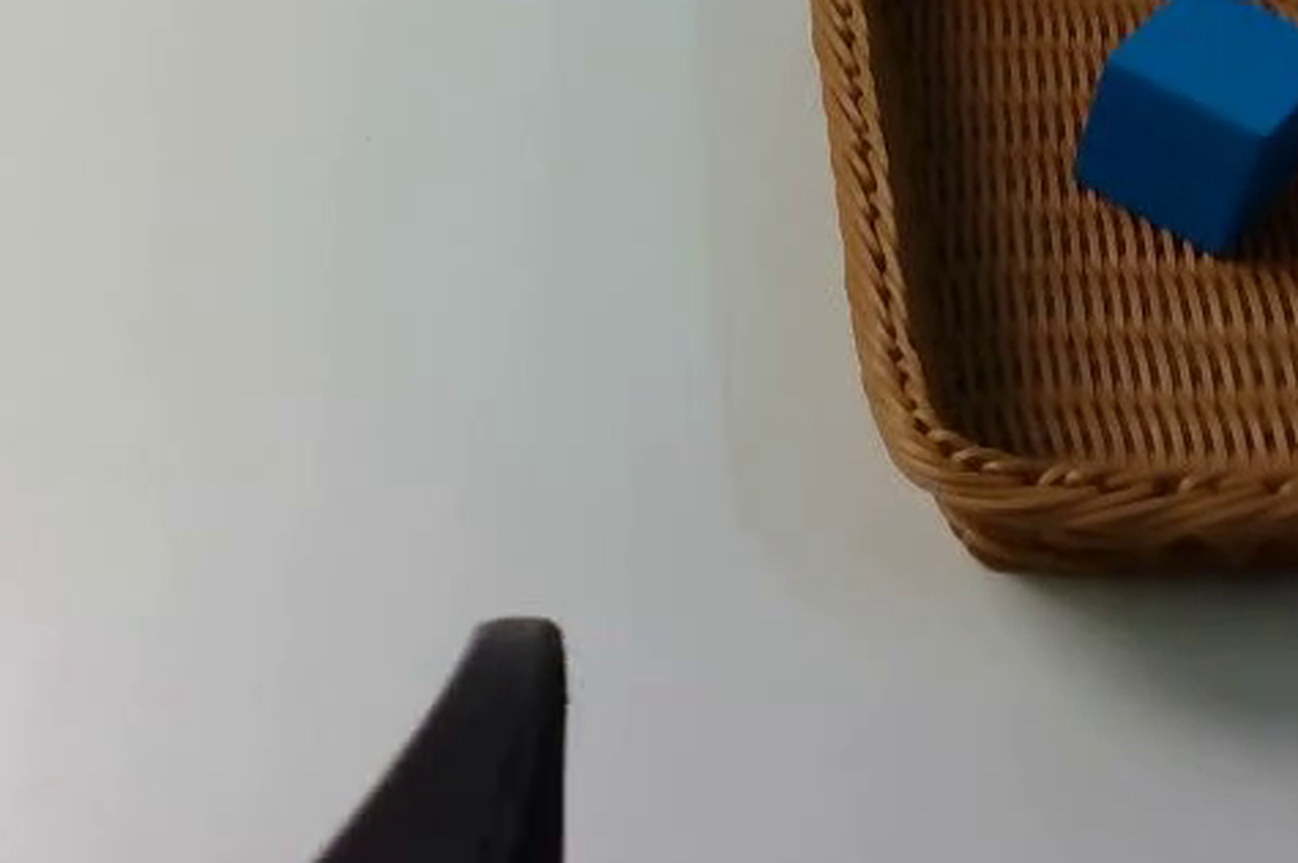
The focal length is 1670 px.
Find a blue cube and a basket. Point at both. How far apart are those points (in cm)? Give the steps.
Blue cube: pixel (1209, 110), depth ≈ 47.6 cm
Basket: pixel (848, 116), depth ≈ 47.2 cm
Gap in the image plane ≈ 10.2 cm
Depth gap = 47.6 − 47.2 = 0.4 cm
Straight-line distance = √(gap in the image plane² + depth gap²) = √(10.2² + 0.4²) = 10.2 cm
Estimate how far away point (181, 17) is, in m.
0.594
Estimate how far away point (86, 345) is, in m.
0.499
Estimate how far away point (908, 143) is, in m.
0.542
